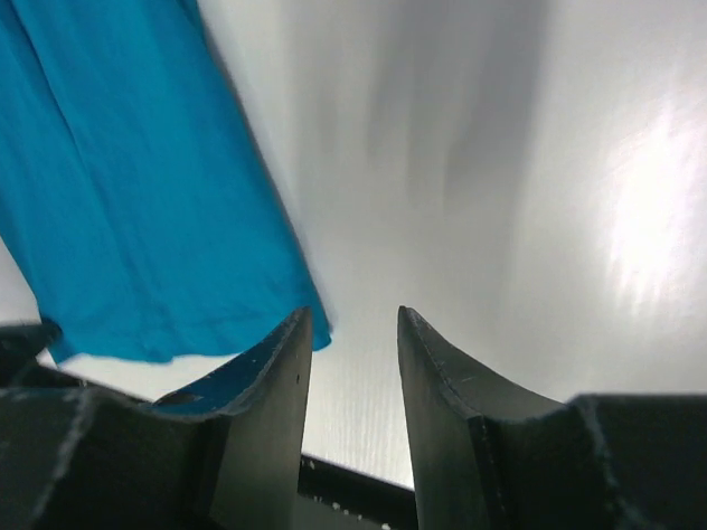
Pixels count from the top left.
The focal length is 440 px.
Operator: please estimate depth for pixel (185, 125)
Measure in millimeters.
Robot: 199 mm.
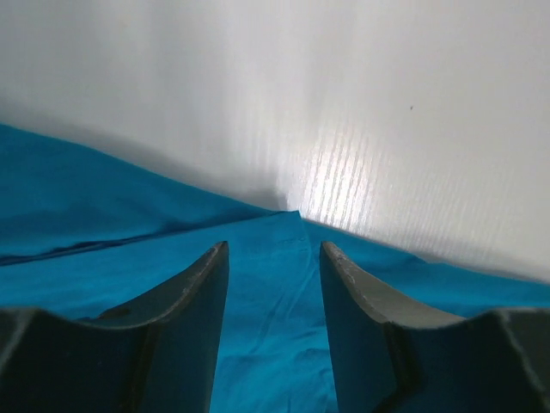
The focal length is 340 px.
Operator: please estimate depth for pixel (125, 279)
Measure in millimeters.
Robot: 172 mm.
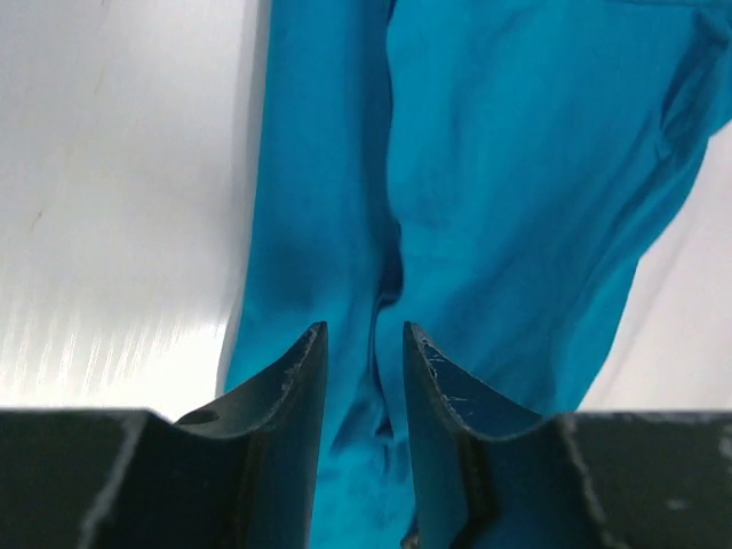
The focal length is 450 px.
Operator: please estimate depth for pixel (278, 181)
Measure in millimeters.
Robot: 140 mm.
